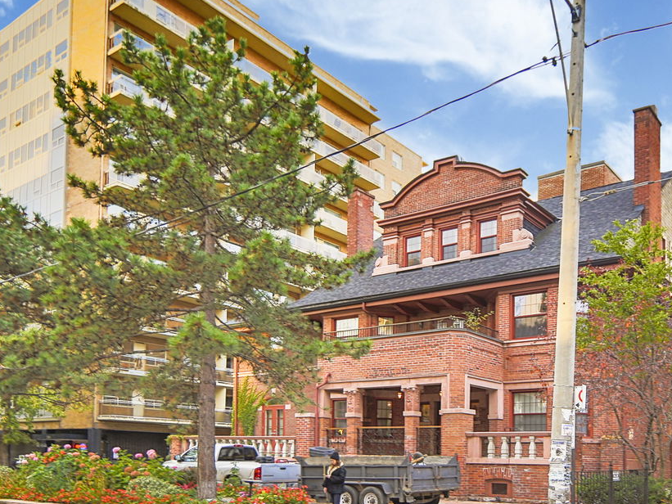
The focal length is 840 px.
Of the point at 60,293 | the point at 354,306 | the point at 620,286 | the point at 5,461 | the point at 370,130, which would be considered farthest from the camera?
the point at 370,130

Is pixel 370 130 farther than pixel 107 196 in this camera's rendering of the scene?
Yes

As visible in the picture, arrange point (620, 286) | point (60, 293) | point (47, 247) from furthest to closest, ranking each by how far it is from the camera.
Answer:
point (47, 247) → point (620, 286) → point (60, 293)

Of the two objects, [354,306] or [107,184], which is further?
[107,184]

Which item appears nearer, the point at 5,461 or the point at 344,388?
the point at 344,388

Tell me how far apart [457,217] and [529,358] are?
6.82 meters

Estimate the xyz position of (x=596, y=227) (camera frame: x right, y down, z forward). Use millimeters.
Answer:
(9241, -846, 29163)

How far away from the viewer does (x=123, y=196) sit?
2019 cm

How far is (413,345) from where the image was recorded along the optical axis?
28.1 m

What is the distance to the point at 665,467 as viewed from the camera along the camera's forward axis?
72.9 ft

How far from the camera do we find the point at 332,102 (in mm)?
72459

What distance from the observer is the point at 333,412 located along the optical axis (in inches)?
1283

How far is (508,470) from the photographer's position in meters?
25.3

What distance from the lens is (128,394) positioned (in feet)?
67.5

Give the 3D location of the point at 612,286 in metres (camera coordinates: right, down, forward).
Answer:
(7.45, 0.95, 22.13)

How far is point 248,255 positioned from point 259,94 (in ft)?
13.4

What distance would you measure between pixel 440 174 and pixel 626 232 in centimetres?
1172

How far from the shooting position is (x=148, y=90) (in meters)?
19.3

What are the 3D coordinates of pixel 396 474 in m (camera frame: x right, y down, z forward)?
(1.51, 5.42, 20.83)

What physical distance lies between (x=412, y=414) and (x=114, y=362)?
1053 centimetres

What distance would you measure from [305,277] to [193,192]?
3.10 m

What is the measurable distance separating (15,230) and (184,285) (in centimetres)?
1336

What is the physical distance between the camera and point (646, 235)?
73.3ft
